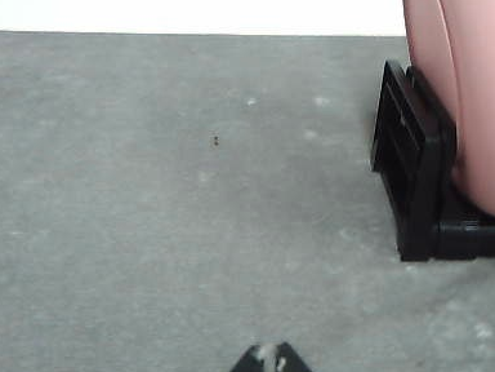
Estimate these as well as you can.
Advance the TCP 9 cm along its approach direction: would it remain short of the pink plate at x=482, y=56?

yes

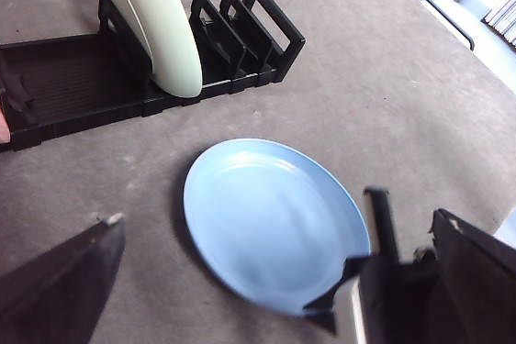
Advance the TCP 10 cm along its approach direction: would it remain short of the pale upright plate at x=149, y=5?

yes

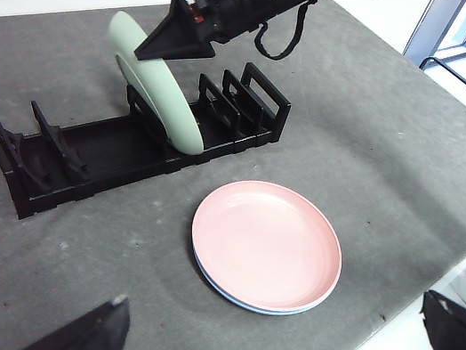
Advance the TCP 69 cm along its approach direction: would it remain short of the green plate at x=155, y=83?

no

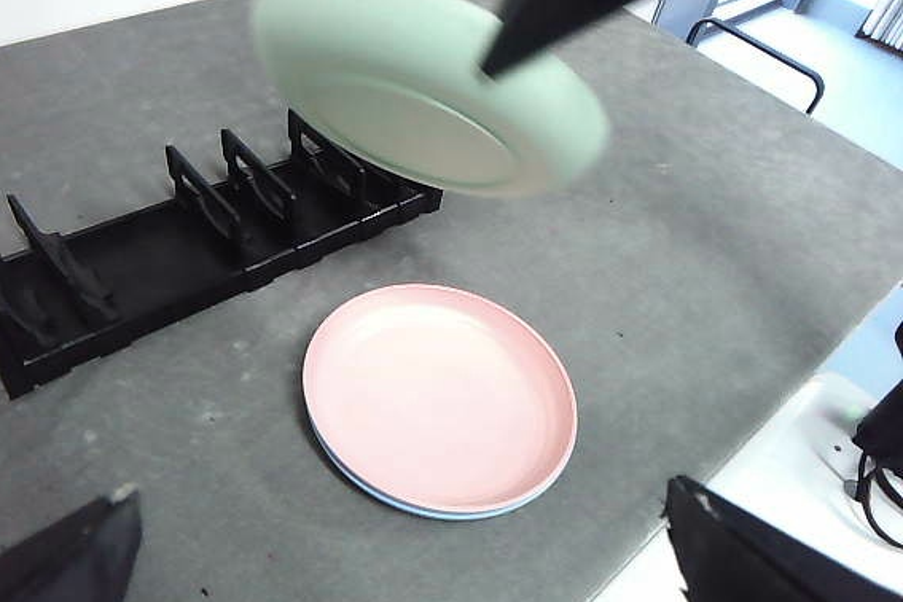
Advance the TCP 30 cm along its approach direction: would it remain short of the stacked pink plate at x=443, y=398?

yes

